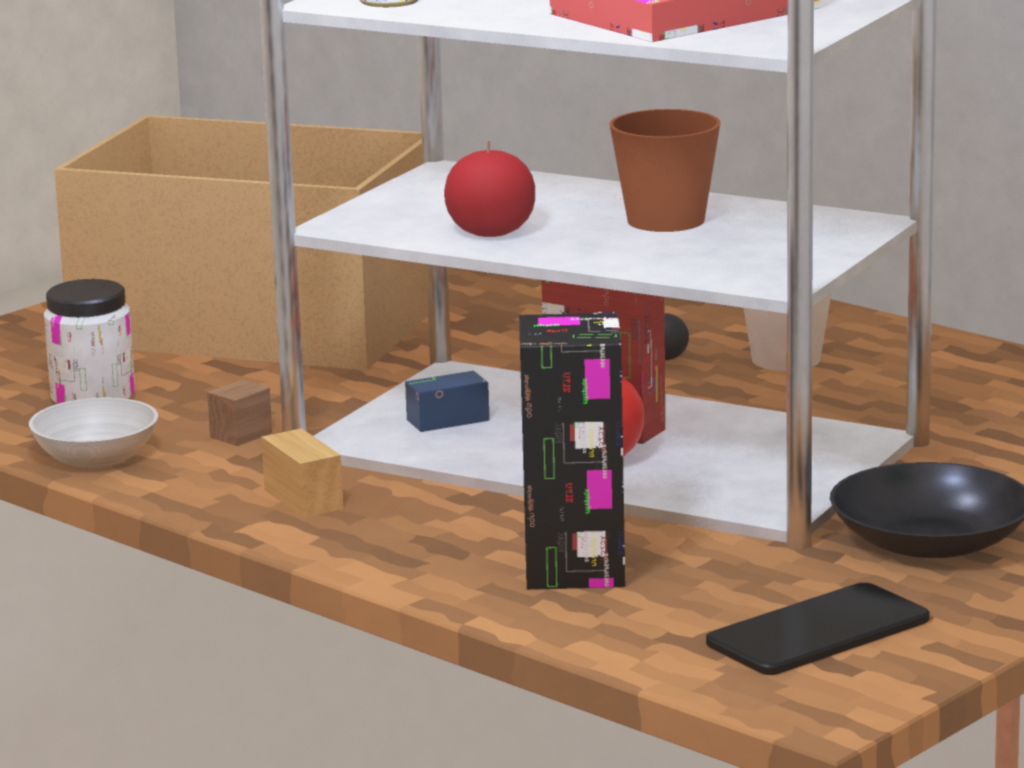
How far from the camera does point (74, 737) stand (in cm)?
427.0

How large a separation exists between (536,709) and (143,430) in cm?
170.7

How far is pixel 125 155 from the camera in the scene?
3.090 m

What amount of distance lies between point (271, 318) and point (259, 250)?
6.5cm

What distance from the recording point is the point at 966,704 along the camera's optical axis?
2.252m

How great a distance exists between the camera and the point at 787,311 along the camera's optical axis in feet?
8.008

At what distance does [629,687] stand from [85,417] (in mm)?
692

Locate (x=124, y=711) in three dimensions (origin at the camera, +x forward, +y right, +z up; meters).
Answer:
(4.342, -0.522, -0.441)

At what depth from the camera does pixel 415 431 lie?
2743 millimetres

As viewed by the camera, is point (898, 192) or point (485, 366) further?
point (898, 192)

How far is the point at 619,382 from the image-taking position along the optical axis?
2381mm

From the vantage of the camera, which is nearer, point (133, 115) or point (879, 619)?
point (879, 619)

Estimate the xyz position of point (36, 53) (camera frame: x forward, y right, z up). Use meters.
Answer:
(6.060, -0.894, 0.621)

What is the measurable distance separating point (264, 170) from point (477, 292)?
0.237m

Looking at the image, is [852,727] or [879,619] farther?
[879,619]

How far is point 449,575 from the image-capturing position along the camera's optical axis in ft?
8.095

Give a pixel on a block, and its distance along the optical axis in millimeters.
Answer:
[302,473], 2575 millimeters

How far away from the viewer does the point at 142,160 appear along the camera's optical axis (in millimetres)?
3127

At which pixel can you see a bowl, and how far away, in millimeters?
[94, 431], 2758 millimeters
